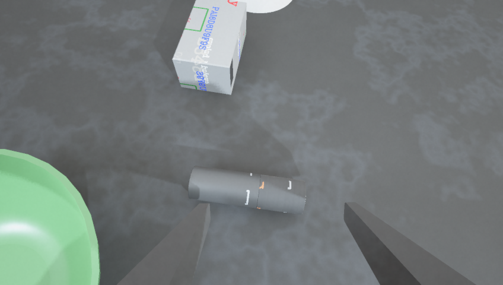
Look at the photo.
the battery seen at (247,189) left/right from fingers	1.6 centimetres left
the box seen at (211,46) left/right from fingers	4.4 centimetres left
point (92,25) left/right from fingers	16.1 centimetres left
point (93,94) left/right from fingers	13.9 centimetres left
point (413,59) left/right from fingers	12.9 centimetres right
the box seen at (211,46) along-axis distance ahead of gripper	6.6 centimetres
